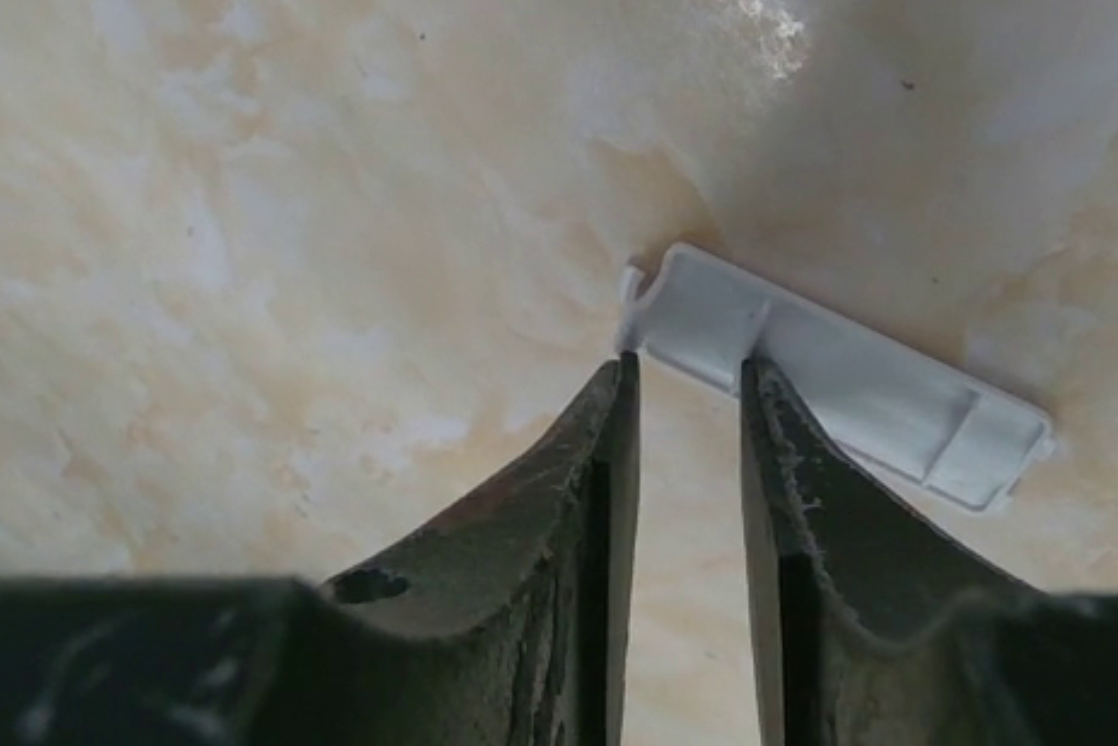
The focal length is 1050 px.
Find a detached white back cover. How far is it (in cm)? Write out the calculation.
Position in the image: (947, 433)
Opposite edges: (627, 283), (1025, 468)
Size in the image = sqrt((1025 - 627)**2 + (468 - 283)**2) = 439 px
True size ~ 6.0 cm
Distance = focal length * true size / size in the image = 1050 * 6.0 / 439 = 14.4 cm
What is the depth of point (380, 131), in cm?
15.3
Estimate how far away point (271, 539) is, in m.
0.25
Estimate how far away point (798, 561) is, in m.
0.08
